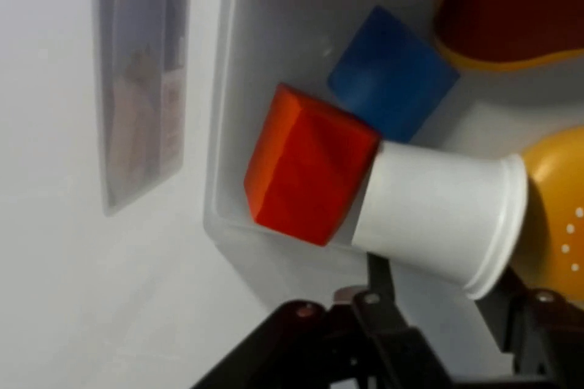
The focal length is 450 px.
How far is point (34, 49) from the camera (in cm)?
15.3
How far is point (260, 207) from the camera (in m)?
0.134
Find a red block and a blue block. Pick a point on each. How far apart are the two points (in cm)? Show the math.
Red block: at (315, 152), depth ≈ 12.9 cm
Blue block: at (391, 80), depth ≈ 13.8 cm
Offset in the image plane ≈ 3.2 cm
Depth offset = 13.8 - 12.9 = 0.9 cm
Straight-line distance = sqrt(offset in the image plane^2 + depth offset^2) = sqrt(3.2^2 + 0.9^2) = 3.3 cm
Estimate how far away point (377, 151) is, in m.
0.137
